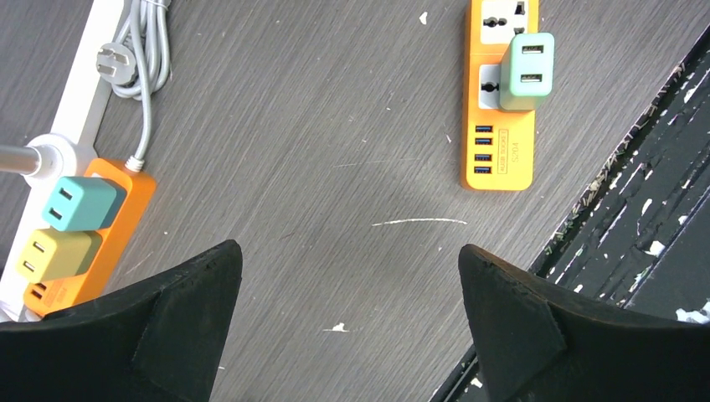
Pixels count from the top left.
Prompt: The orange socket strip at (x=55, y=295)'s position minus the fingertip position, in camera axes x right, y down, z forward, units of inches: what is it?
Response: (-10.7, 2.6, 7.0)

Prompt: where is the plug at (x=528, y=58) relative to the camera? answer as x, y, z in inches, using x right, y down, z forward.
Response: (4.3, -3.6, 8.8)

